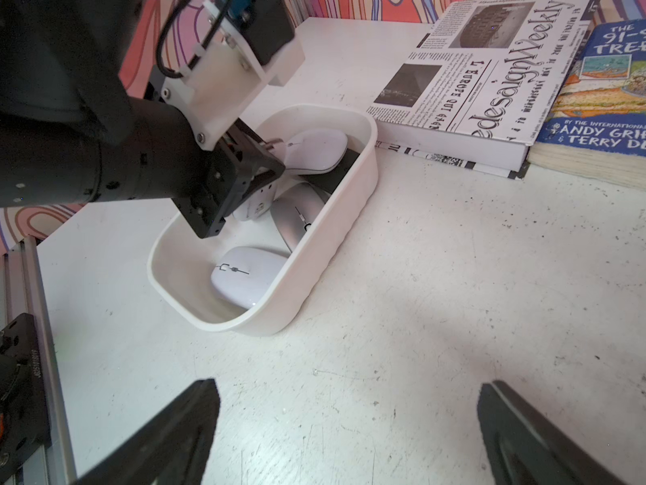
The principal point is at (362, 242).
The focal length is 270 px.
vector from the fingertips to the white plastic computer mouse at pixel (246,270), camera axes (x right, y down, z forward), in cm?
Answer:
(-11.1, -2.3, 18.5)
